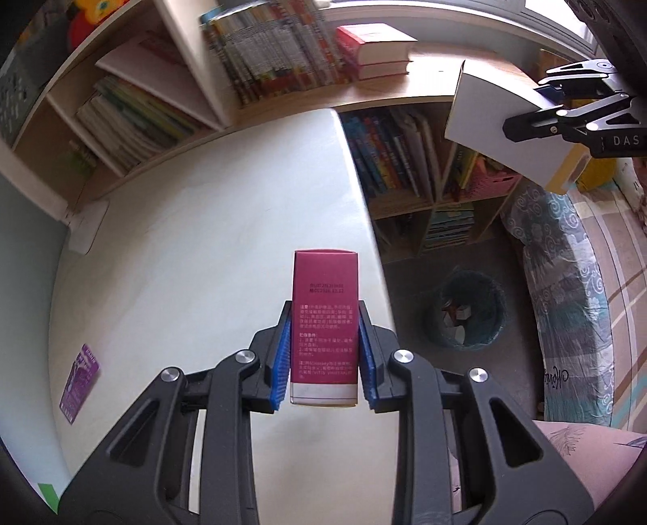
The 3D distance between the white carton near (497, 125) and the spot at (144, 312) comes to 15 in.
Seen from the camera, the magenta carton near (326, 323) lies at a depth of 4 in.
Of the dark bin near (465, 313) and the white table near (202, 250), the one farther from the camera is the dark bin.
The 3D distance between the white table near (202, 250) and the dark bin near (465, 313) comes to 33 in.
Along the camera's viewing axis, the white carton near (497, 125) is 5 in out.
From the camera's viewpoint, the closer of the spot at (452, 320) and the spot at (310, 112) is the spot at (310, 112).
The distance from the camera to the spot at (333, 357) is 4 in.
